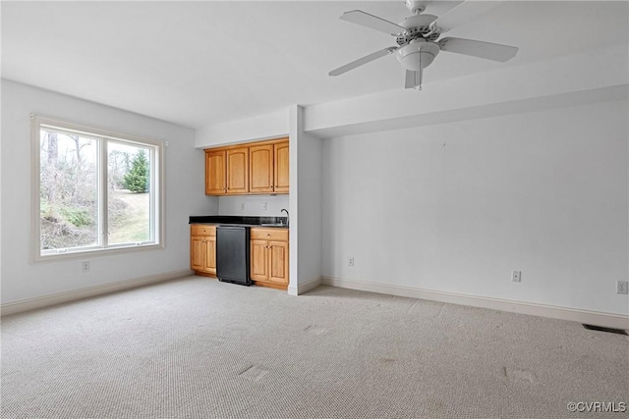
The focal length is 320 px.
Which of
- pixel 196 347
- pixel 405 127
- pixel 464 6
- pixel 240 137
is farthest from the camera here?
pixel 240 137

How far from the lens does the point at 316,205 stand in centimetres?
467

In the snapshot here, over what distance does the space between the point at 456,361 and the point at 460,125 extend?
2.67 metres

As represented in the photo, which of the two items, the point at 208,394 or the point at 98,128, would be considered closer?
the point at 208,394

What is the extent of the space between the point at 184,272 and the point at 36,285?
198 cm

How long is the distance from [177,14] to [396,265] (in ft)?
11.7

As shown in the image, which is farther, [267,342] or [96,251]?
[96,251]

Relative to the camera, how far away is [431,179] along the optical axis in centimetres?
400

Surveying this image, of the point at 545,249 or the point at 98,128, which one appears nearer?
the point at 545,249

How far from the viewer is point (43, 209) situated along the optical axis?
12.2 feet

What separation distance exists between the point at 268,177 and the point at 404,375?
3436 mm

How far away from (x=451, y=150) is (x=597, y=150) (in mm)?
1355

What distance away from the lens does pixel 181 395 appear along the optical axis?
197 cm

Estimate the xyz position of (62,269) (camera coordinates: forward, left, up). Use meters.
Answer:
(3.83, 3.04, -0.72)

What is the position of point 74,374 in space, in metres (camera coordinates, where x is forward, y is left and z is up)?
(2.21, 1.67, -1.15)

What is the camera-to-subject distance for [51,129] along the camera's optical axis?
380 cm

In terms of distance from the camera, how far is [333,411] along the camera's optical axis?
1.83m

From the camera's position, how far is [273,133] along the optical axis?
4.63 meters

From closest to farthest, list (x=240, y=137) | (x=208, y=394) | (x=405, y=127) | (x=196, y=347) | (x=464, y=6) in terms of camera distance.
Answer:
(x=464, y=6), (x=208, y=394), (x=196, y=347), (x=405, y=127), (x=240, y=137)

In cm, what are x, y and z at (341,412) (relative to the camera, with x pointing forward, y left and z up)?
(182, -15, -117)

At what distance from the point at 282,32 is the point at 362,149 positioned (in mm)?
2255

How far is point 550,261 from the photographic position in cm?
338

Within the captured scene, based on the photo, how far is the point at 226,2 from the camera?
2.12m
